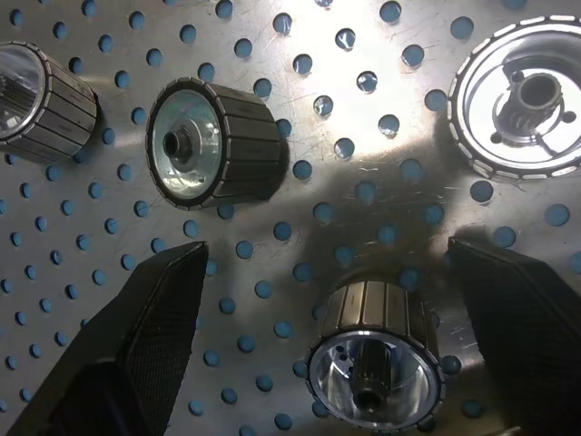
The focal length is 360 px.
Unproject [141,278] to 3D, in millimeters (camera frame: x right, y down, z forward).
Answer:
(-32, 13, 77)

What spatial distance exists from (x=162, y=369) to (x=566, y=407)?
74mm

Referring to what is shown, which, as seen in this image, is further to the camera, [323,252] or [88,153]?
[88,153]

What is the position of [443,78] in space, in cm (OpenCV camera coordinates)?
(4.5, -4.1, 10.4)

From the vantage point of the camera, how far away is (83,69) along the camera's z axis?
13.5 centimetres

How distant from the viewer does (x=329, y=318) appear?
3.99 inches

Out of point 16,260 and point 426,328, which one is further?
point 16,260

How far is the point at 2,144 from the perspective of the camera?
4.75 inches

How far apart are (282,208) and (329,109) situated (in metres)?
0.035

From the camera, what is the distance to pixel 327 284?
0.118 m

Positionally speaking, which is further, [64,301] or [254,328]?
[64,301]

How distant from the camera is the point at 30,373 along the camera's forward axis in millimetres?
157

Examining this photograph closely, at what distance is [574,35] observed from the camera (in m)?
0.081

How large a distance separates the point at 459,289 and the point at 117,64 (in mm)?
141

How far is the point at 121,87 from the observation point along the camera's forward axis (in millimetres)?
133

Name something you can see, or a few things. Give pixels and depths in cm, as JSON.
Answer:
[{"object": "roller", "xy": [372, 355], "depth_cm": 9.2}]

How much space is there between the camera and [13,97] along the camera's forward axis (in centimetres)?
12.7

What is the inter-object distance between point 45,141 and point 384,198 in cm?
12.0
